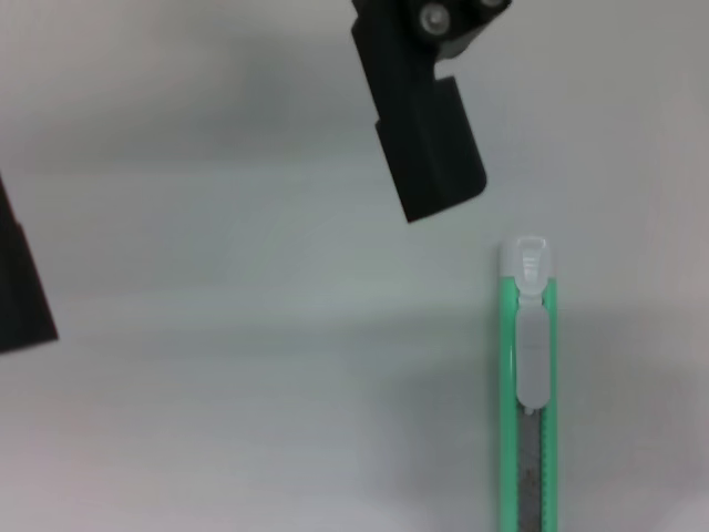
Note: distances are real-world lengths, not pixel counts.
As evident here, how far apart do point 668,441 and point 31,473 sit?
7.15 inches

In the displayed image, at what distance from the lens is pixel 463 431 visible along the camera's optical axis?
0.639 feet

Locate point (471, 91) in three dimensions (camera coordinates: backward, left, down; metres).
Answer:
(-0.212, -0.034, -0.055)

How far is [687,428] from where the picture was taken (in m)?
0.20

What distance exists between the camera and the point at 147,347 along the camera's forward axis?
7.73 inches

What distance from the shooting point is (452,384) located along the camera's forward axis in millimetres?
197

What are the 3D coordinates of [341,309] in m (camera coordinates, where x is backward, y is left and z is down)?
(-0.199, 0.006, 0.013)

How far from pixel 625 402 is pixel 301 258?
104mm

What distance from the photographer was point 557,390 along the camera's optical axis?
19.7cm

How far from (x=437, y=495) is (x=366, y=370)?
40 mm

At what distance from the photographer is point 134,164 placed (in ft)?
0.68

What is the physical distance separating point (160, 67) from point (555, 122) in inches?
4.92

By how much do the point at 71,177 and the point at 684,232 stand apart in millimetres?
186

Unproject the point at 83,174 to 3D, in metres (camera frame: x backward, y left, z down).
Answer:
(-0.205, 0.084, -0.028)

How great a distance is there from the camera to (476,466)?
19.3 cm

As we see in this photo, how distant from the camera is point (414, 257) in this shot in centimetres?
20.2

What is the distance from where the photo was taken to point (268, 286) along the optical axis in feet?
0.66
